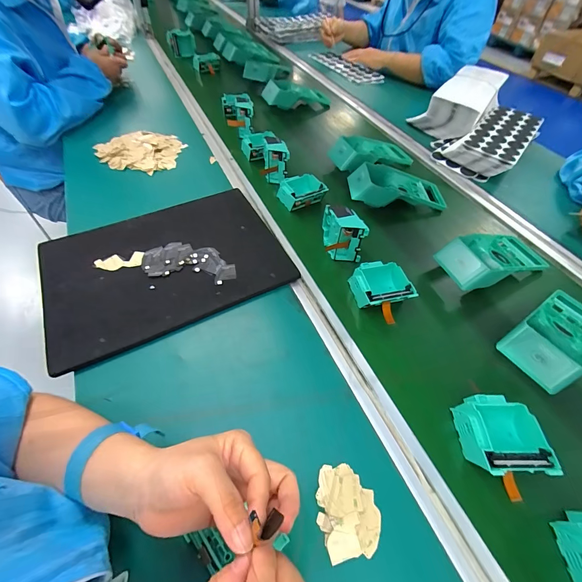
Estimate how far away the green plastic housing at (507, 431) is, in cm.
33.0
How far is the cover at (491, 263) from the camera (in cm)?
49.1
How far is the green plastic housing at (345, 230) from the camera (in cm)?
49.0
